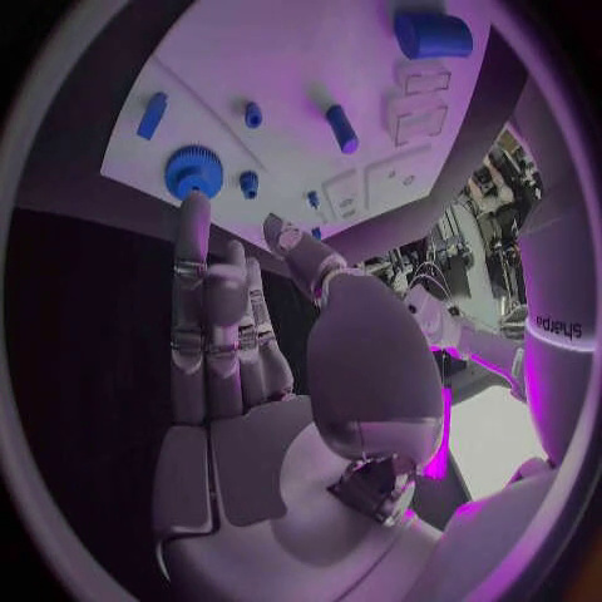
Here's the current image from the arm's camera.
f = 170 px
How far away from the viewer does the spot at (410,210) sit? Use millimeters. About 340 mm.
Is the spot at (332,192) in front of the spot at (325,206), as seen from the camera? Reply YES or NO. YES
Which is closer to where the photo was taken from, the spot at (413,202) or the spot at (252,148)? The spot at (252,148) is nearer the lens.
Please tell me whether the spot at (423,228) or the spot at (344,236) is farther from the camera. The spot at (423,228).
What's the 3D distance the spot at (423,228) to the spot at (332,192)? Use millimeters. Best guess: 474 mm.
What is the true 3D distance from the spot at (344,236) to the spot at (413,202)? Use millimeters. Approximately 185 mm.
